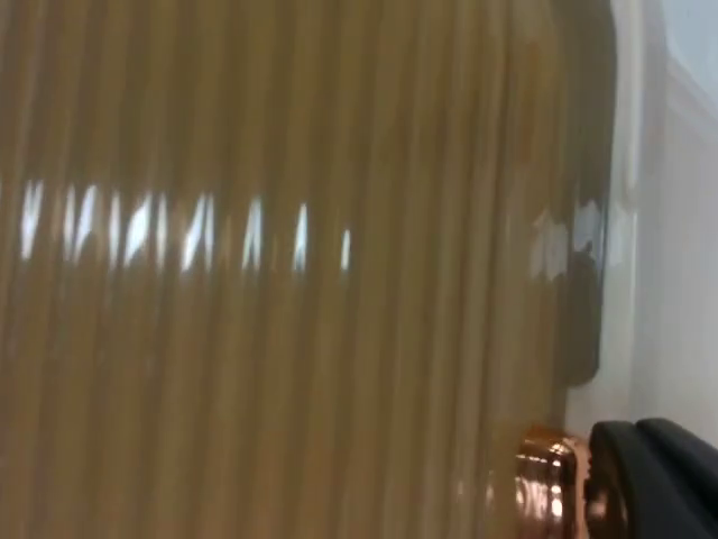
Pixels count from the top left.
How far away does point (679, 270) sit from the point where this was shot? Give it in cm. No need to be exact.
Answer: Roughly 26cm from the viewpoint.
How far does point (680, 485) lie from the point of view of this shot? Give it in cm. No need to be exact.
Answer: It's 12cm away.
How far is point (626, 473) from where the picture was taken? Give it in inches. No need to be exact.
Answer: Somewhere near 5in.
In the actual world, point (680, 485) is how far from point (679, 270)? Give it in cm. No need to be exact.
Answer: Straight line: 16cm.
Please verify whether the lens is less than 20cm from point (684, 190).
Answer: No.
